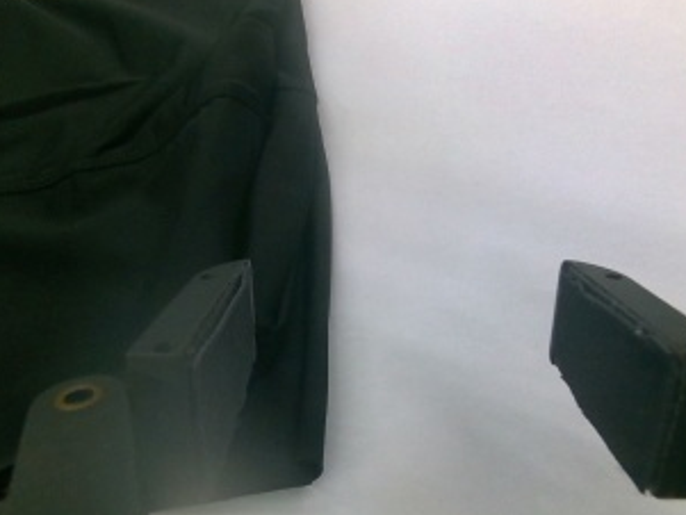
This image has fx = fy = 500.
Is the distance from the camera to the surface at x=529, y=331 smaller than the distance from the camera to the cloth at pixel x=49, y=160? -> yes
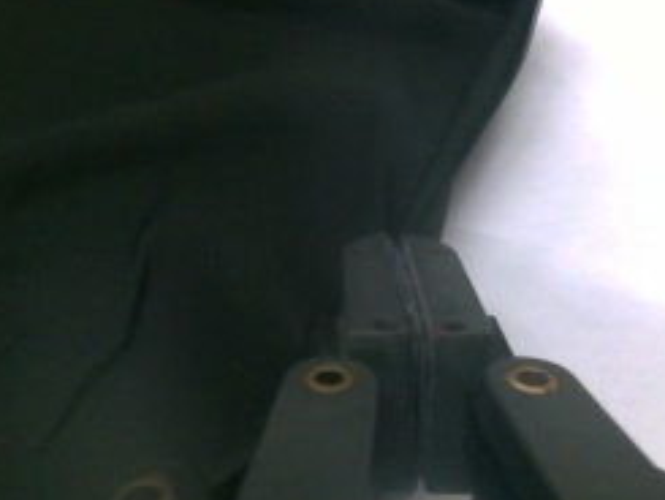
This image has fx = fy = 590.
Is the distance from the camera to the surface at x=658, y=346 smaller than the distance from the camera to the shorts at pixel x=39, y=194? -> yes
